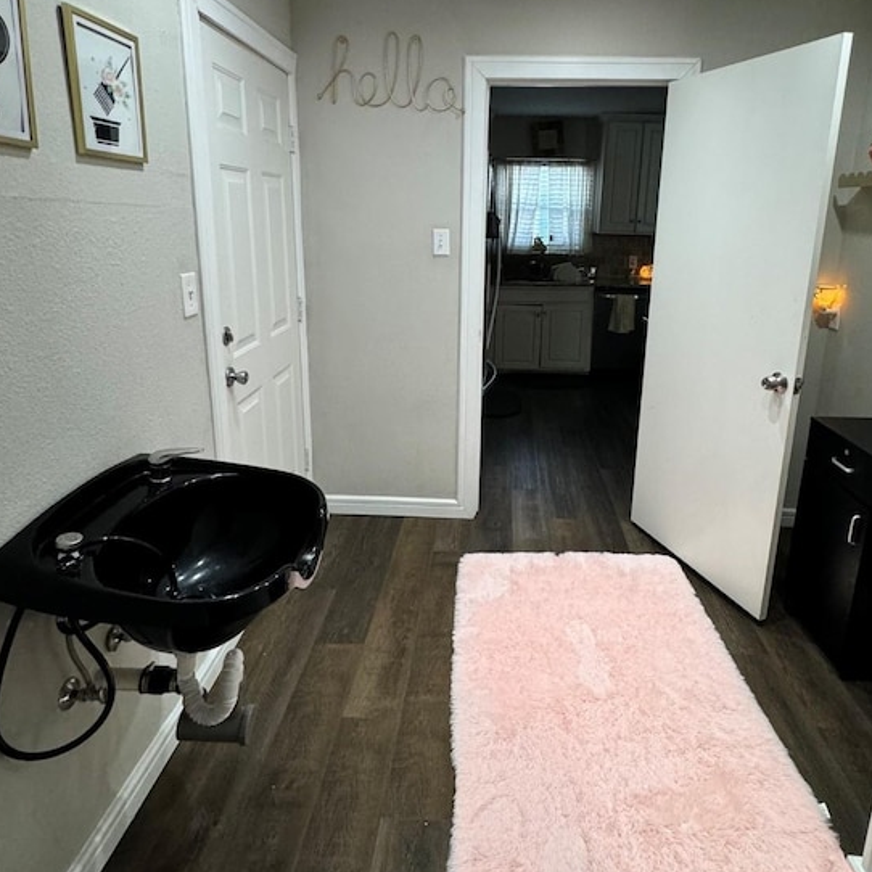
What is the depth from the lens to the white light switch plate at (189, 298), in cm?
159.3
